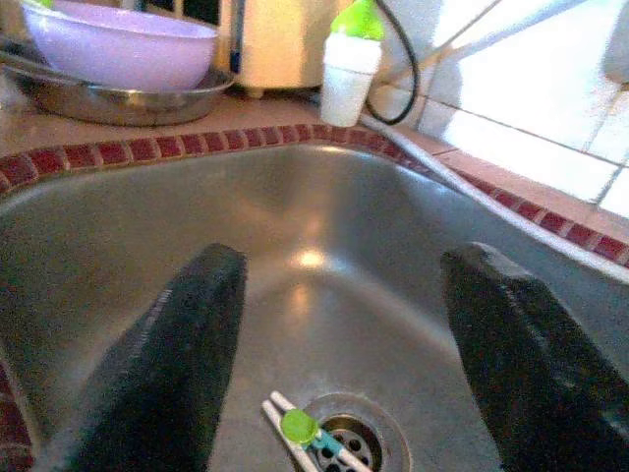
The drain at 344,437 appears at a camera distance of 29.6 cm.
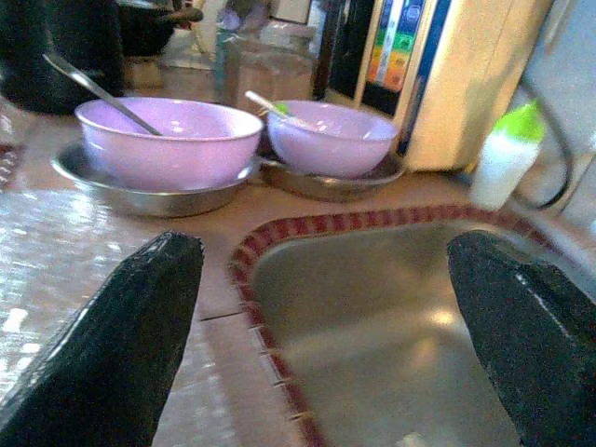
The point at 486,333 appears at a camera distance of 8.3 cm.
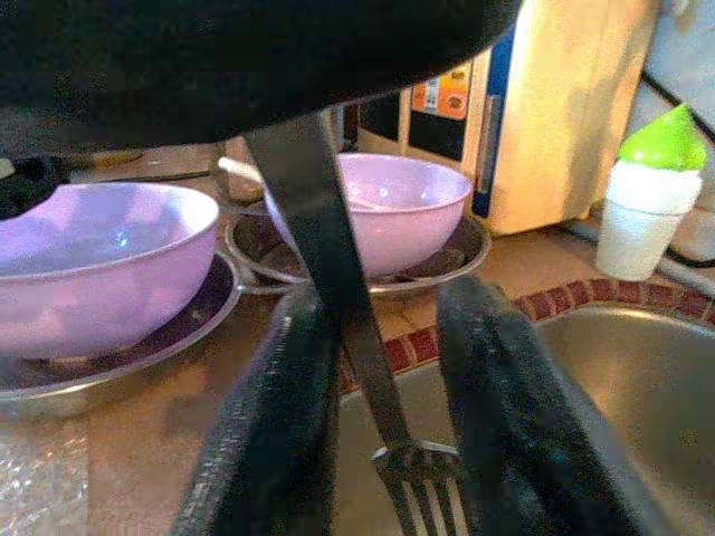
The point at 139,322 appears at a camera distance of 19.4 cm.
